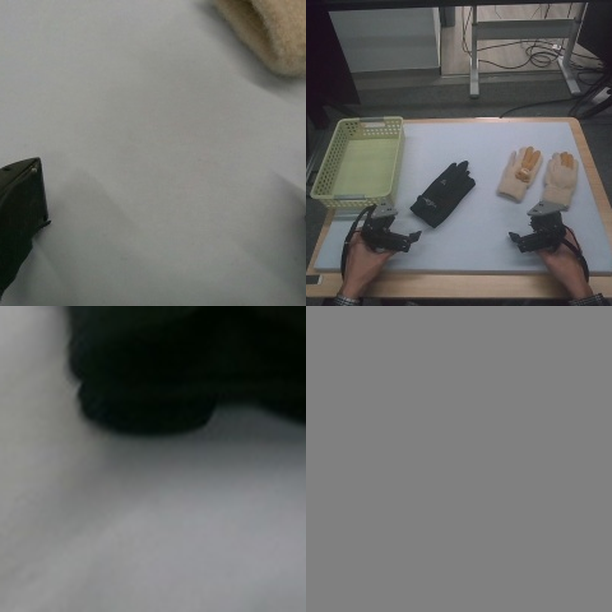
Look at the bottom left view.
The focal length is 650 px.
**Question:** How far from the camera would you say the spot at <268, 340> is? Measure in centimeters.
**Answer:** 12.4 centimeters.

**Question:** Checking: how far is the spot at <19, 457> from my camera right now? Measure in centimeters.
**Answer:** 14.2 centimeters.

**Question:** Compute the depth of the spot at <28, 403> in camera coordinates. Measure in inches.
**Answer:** 5.9 inches.

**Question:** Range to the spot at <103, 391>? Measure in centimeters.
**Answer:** 13.1 centimeters.

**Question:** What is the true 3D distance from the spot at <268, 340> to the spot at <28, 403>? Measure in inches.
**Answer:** 2.2 inches.

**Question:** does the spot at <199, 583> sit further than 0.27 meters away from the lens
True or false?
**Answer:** False.

